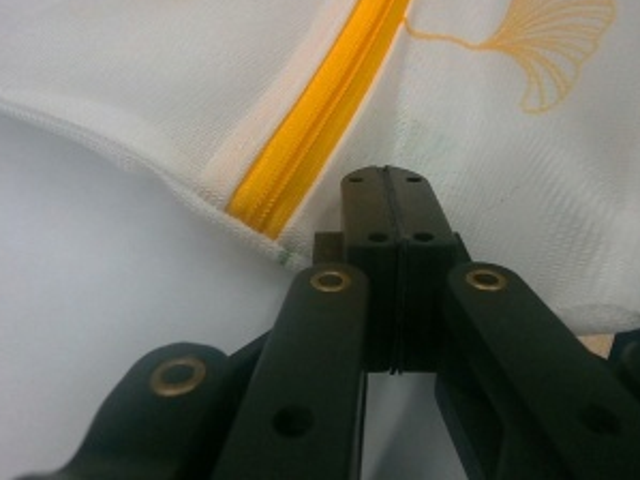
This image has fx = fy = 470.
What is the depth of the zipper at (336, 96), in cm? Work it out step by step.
Actual size: about 1.3 cm
Endpoints: (311, 80), (356, 109)
Apparent size = sqrt((356 - 311)^2 + (109 - 80)^2) = 54 px
Depth = focal length * actual size / apparent size = 470 * 1.3 / 54 = 11.3 cm
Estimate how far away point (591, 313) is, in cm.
9.0
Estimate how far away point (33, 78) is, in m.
0.11
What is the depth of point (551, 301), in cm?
9.4
